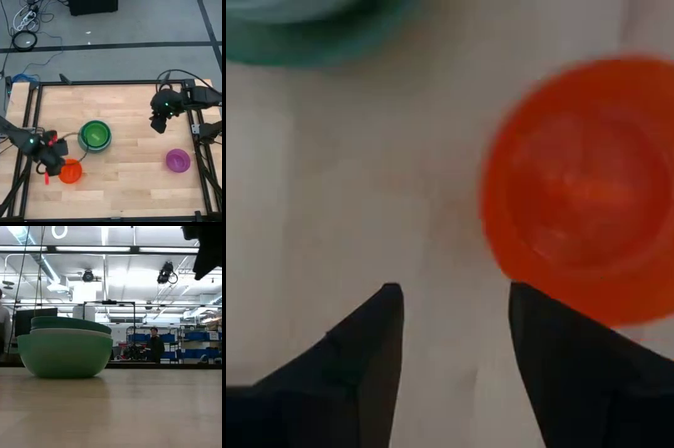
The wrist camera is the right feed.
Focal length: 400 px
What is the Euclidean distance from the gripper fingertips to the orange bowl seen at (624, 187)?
5.9 inches

